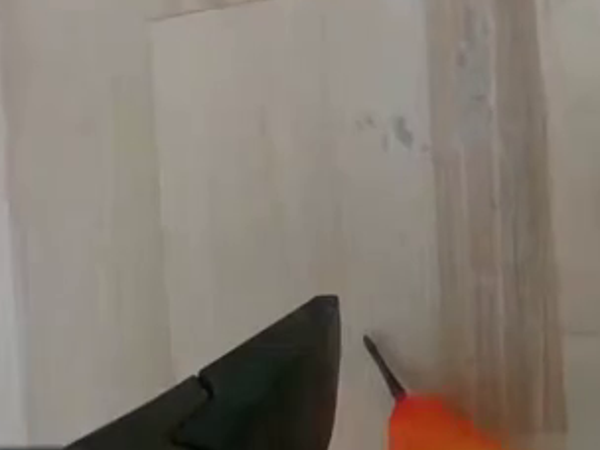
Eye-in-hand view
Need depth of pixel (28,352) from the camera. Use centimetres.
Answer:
18.3cm
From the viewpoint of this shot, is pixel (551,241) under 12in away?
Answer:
yes
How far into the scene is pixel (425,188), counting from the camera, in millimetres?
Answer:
134mm
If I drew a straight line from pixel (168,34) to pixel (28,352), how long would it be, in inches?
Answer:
3.6in
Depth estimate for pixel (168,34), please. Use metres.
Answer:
0.160m
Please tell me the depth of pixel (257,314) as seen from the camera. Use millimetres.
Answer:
153mm
